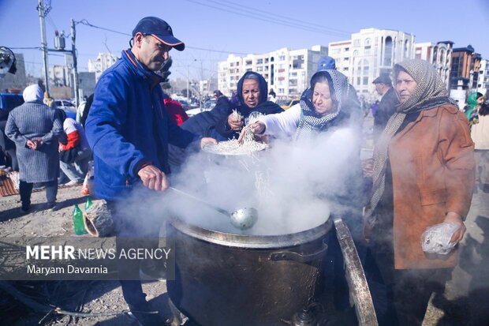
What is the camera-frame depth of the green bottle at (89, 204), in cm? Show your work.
Opposite edges: (89, 196), (85, 210)
Physical span parallel to the image plane ≈ 22.5 cm
Span in pixels = √((89 - 85)² + (210 - 196)²) = 15 px
Focal length ≈ 290 px
Depth = focal length · physical span / span in pixels = 290 · 22.5 / 15 = 435.0 cm
